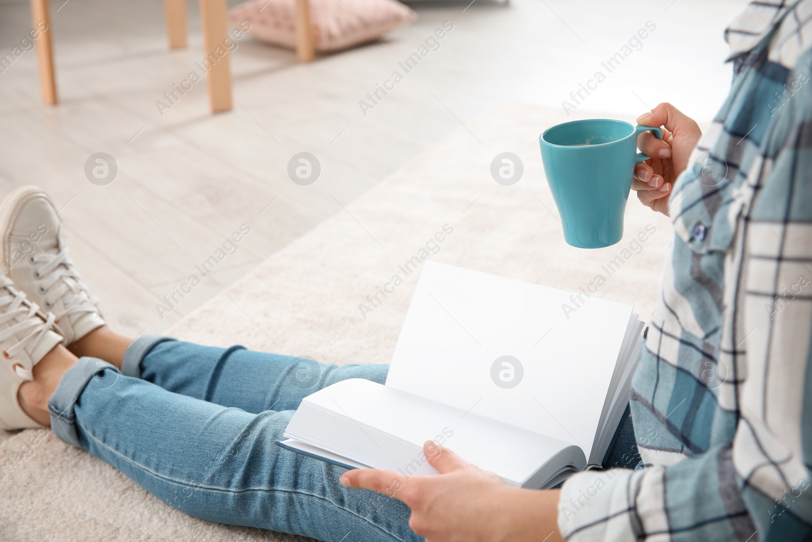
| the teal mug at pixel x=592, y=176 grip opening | 2.7 in |
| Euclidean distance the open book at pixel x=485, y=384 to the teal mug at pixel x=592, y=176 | 7.3 in |
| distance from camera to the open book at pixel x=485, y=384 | 35.2 in |
